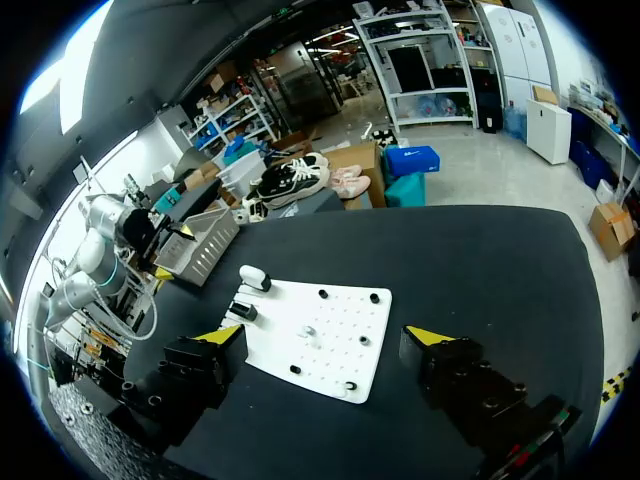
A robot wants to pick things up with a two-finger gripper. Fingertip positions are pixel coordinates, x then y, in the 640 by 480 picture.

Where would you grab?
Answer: [[245, 333], [252, 297]]

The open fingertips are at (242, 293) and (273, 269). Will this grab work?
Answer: Yes

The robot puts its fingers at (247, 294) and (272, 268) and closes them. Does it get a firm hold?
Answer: Yes

